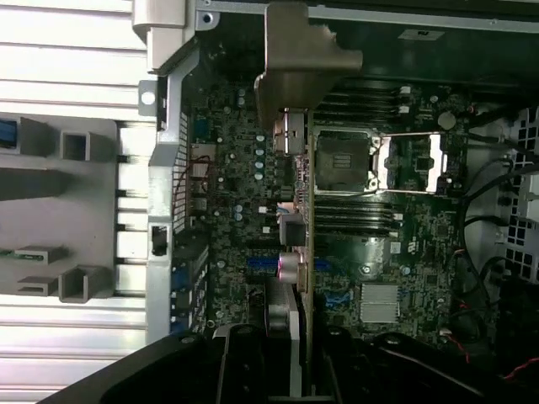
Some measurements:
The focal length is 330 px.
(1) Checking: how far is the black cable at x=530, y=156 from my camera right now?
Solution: ~35.7 cm
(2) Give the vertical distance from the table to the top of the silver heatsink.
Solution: ~2.0 cm
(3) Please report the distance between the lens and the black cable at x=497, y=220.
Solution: ~38.7 cm
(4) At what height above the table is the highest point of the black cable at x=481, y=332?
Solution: ~3.0 cm
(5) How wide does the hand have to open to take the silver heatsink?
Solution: ~4.3 cm
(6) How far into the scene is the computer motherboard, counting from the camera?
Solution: ~37.8 cm
